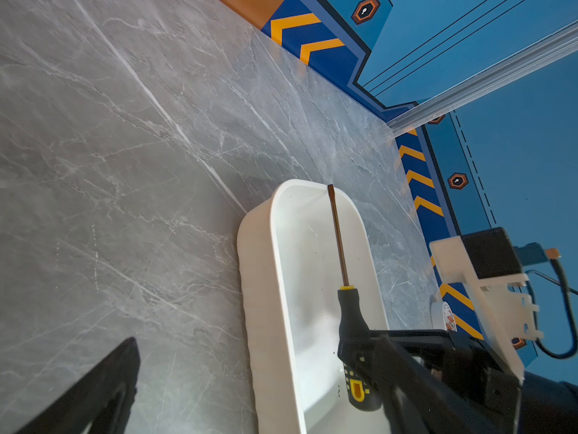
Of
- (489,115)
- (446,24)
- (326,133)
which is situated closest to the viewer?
(326,133)

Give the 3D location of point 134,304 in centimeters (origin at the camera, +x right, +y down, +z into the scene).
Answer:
(-10.9, 5.8, 16.0)

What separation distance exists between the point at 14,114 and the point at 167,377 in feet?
0.629

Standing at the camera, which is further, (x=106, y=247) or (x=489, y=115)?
(x=489, y=115)

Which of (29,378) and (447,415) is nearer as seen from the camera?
(447,415)

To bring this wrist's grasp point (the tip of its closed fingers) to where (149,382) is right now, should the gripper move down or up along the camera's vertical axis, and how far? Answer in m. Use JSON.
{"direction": "down", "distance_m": 0.056}

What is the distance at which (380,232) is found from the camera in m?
0.522

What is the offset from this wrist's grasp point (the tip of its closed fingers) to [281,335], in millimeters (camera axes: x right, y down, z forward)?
(6, 31, 84)

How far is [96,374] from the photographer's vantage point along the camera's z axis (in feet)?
0.217

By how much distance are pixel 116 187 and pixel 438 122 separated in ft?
2.907

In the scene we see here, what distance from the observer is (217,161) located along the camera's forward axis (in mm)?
248

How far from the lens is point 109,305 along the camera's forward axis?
0.149 meters

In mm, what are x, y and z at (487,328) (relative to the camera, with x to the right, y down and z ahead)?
(136, 72, 189)

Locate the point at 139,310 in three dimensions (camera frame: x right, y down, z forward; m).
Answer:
(-0.107, 0.062, 0.162)

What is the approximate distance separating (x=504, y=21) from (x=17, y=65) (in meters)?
0.809

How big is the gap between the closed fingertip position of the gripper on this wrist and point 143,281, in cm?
12.0

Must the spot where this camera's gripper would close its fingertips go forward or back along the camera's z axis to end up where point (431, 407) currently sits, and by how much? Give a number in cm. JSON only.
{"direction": "back", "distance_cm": 2.0}

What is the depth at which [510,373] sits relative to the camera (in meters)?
0.170

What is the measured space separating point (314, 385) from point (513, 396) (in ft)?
0.563

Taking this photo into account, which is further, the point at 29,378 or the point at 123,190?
the point at 123,190

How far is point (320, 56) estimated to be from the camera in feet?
1.668

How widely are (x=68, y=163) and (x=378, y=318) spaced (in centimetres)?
32.2

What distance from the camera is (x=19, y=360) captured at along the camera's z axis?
11.3cm

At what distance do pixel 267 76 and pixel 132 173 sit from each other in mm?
261

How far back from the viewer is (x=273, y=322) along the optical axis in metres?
0.185

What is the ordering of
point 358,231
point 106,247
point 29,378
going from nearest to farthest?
point 29,378 < point 106,247 < point 358,231

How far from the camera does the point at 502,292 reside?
188mm
